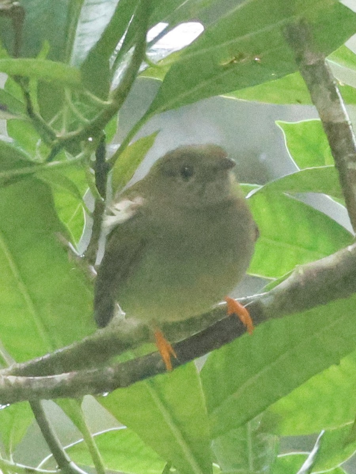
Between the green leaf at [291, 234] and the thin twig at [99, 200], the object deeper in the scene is the green leaf.
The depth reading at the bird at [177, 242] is 33.9 cm.
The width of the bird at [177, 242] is 5.8 cm.
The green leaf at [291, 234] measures 3.6 cm across.
